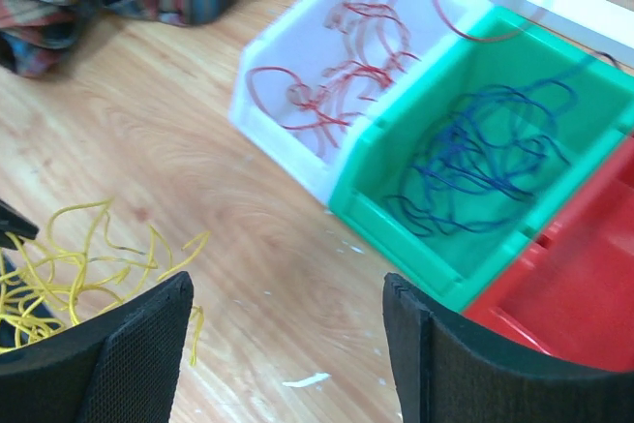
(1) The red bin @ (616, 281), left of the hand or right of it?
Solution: Right
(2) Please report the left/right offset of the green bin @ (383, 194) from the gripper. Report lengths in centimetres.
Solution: Right by 6.9cm
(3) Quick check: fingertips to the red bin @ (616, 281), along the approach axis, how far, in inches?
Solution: 3.1in
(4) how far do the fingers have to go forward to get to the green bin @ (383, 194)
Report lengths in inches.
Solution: 6.3in
